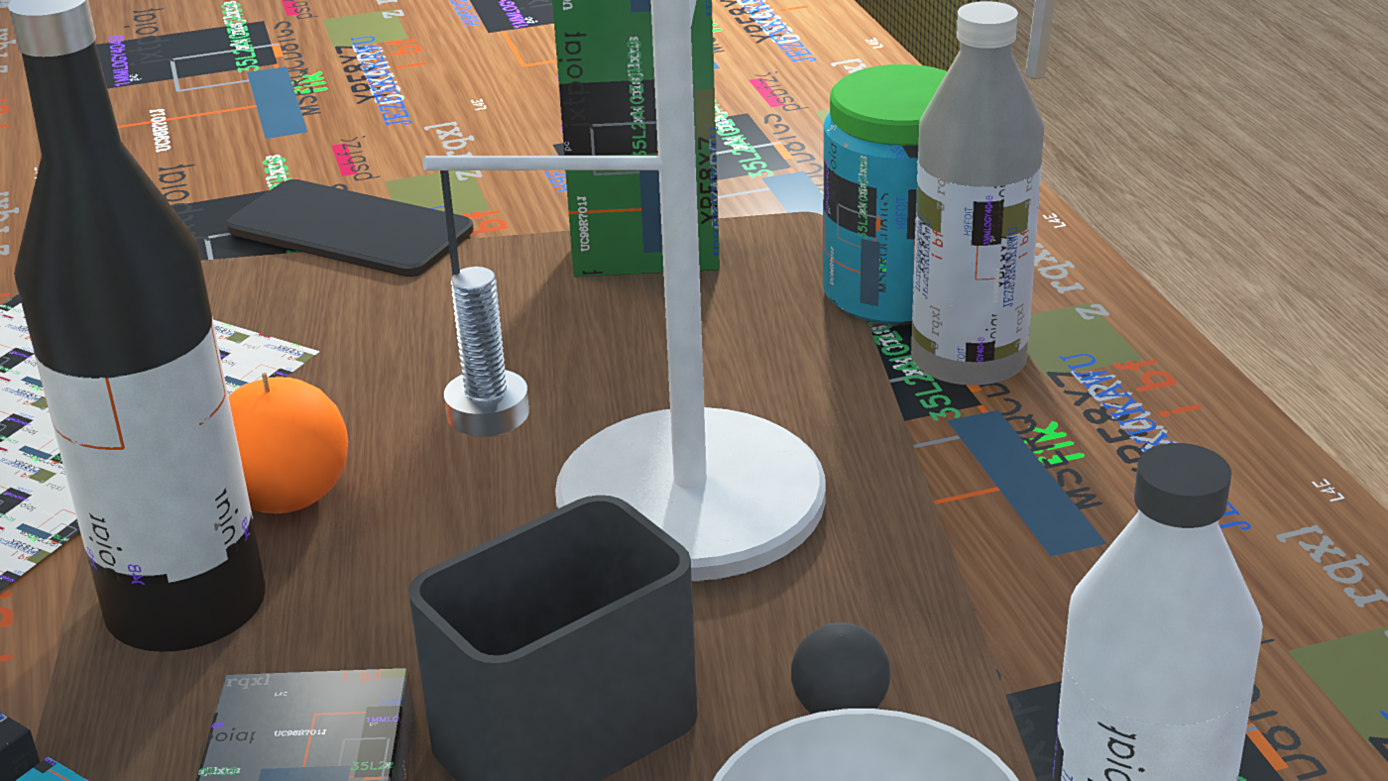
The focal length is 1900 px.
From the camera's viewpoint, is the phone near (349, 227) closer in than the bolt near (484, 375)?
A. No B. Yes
A
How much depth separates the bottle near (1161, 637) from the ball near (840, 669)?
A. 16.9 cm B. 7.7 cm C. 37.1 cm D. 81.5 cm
A
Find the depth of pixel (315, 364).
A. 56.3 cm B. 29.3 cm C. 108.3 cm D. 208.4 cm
C
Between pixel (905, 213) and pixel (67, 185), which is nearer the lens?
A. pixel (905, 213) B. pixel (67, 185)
B
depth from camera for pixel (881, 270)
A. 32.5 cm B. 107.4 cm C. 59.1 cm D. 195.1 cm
B
